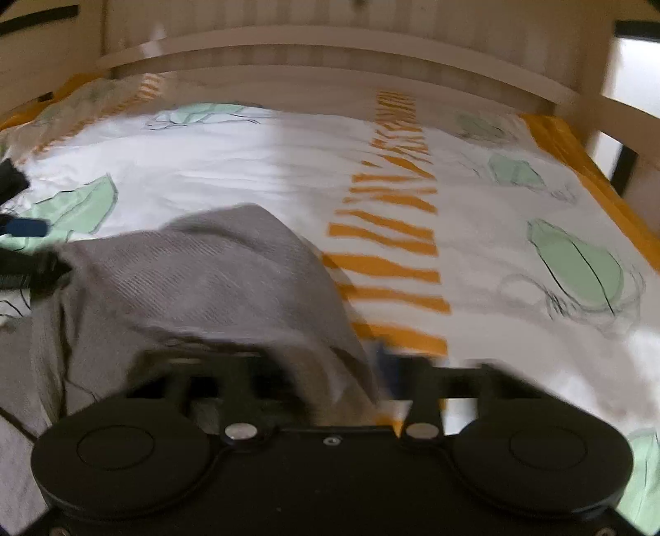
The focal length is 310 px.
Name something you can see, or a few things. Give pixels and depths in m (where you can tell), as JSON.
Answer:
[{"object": "leaf-printed bedsheet", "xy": [255, 165], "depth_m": 0.385}, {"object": "grey knit garment", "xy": [198, 280]}]

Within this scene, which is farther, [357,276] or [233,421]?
[357,276]

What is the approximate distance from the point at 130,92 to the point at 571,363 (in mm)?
1300

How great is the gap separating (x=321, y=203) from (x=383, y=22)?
31.42 inches

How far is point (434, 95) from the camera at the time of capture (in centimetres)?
75.2

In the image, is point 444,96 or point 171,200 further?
point 444,96

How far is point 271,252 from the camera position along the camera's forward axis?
19.3 cm

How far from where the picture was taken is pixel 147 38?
30.87 inches

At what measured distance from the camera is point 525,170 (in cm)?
46.0

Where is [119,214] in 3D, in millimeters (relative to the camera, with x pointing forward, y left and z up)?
(294, 253, 67)

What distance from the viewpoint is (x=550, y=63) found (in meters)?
0.623

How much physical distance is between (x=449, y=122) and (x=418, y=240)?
20.91 inches

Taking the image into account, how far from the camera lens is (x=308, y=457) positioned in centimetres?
5.0

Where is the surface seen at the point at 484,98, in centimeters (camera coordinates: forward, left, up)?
(73.5, -45.0, 51.5)

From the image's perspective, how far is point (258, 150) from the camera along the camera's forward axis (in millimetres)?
417

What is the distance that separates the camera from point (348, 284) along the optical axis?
0.747 feet

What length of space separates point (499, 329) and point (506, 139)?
1.978ft

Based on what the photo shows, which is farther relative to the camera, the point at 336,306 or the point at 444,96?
the point at 444,96
